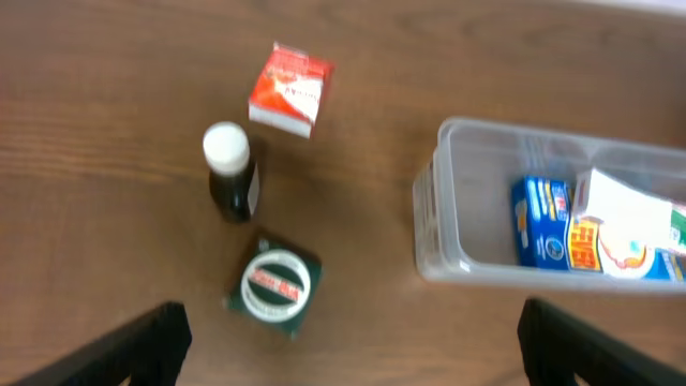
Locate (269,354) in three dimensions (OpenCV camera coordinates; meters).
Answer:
(-0.065, 0.135, 0.292)

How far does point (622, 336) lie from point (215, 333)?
401 millimetres

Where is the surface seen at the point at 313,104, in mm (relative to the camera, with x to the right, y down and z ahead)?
(-34, -90, 352)

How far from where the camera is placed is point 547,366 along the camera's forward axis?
8.3 cm

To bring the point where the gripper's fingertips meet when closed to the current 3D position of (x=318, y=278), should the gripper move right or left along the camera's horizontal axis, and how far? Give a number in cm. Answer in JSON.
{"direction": "left", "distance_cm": 2.3}

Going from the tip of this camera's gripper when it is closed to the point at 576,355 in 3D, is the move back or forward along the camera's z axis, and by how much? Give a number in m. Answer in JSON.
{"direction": "back", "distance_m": 0.024}

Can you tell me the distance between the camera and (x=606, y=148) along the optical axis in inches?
12.76

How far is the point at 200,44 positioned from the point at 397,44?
24.2cm

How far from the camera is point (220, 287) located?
305 millimetres

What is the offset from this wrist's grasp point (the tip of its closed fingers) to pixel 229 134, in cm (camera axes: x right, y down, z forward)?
(-7.9, -7.4, 14.3)

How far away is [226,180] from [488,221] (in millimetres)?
274

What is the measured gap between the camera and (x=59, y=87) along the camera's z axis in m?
0.35

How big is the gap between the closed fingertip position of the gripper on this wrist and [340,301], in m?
0.23

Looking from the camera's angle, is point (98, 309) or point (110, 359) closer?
point (110, 359)

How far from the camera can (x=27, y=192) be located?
12.07 inches

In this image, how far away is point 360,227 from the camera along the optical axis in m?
0.35

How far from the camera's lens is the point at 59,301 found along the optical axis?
0.917 ft

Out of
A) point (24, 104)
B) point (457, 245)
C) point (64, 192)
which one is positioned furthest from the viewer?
point (24, 104)

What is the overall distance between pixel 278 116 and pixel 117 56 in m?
0.20

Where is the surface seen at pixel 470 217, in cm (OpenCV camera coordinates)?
(13.3, 2.5, 37.5)

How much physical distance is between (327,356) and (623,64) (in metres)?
0.60

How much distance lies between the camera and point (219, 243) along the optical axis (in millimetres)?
320

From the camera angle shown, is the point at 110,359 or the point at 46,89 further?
the point at 46,89

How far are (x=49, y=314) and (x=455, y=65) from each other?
50.0 centimetres

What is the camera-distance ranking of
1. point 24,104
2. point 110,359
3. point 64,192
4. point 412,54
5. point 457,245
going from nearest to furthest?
point 110,359 < point 457,245 < point 64,192 < point 24,104 < point 412,54

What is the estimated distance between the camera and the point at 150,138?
0.35 meters

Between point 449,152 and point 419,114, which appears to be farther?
point 419,114
